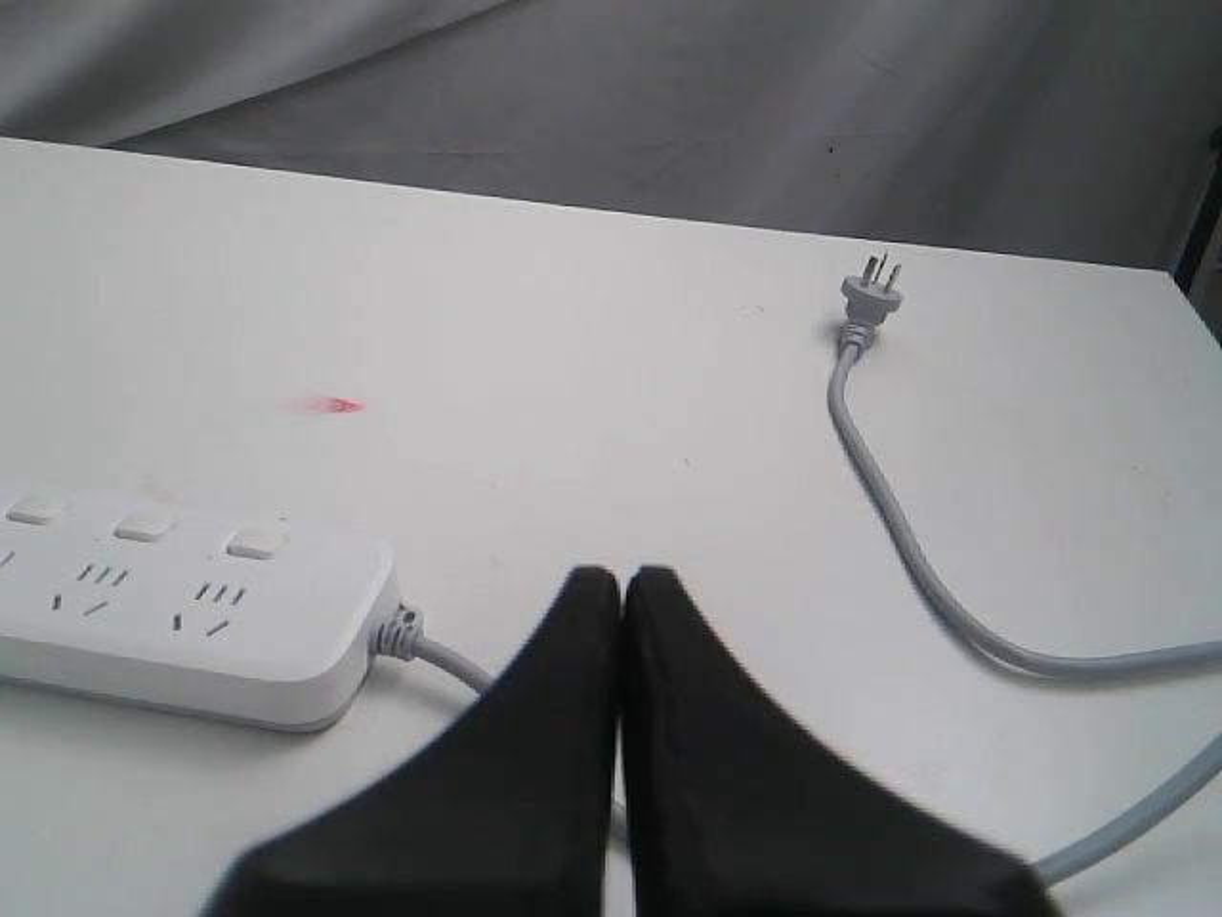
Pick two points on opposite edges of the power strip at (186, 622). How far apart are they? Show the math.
True size: about 6.7 cm
Edge pixels: (172, 709), (205, 513)
Apparent size = sqrt((205 - 172)^2 + (709 - 513)^2) = 199 px
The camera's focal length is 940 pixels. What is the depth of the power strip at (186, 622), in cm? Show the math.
Depth = focal length * true size / apparent size = 940 * 6.7 / 199 = 31.6 cm
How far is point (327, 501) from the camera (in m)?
0.400
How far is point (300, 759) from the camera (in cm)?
29.7
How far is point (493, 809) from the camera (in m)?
0.063
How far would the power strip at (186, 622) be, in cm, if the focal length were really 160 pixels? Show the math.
Depth = focal length * true size / apparent size = 160 * 6.7 / 199 = 5.4 cm
